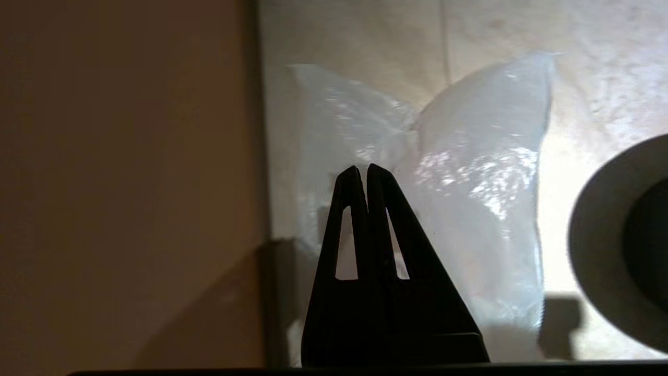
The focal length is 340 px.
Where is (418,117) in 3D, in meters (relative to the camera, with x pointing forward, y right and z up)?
(0.506, 0.127, 0.112)

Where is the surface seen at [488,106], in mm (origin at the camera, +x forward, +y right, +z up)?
(481, 221, 122)

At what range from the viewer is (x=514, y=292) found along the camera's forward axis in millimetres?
460

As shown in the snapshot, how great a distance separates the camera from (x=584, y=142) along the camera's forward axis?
1.478 feet

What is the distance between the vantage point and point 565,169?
0.46 m

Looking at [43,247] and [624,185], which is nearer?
[43,247]

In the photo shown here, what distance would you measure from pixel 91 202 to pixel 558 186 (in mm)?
545

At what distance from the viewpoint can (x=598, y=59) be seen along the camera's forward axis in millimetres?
446

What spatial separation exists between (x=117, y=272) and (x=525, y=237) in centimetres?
49.0

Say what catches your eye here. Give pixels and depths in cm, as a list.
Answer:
- new bag (469, 198): 48.5 cm

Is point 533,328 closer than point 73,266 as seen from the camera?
No

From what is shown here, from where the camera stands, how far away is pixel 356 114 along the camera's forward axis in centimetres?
53.3

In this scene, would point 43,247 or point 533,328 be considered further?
point 533,328

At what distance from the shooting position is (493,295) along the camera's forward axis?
468 mm

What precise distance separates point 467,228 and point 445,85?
0.688 feet

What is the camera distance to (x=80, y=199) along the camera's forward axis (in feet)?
0.95

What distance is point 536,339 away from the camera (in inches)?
17.87

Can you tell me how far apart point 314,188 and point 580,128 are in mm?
387
